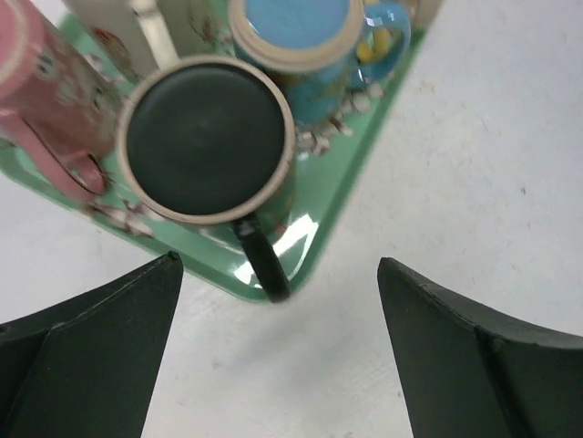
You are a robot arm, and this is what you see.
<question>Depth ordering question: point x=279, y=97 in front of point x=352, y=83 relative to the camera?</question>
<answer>Yes</answer>
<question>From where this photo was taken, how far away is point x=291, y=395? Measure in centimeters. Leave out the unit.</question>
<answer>28.8</answer>
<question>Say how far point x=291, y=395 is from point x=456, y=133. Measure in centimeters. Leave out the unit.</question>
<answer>26.9</answer>
